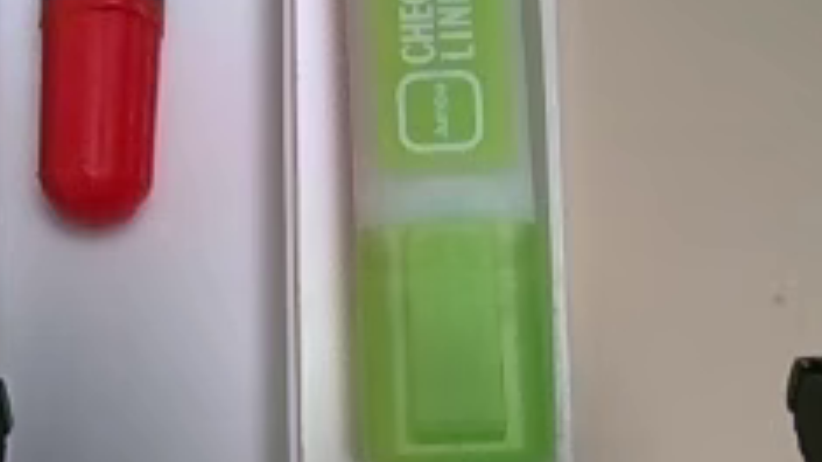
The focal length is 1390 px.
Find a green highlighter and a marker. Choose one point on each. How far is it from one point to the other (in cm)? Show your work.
Green highlighter: pixel (452, 257), depth ≈ 18.5 cm
Marker: pixel (103, 173), depth ≈ 18.7 cm
Offset across the image ≈ 4.8 cm
Depth offset = 18.7 - 18.5 = 0.2 cm
Straight-line distance = sqrt(offset across the image^2 + depth offset^2) = sqrt(4.8^2 + 0.2^2) = 4.8 cm
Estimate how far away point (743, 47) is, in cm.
20.2
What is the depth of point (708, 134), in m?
0.20
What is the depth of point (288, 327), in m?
0.19
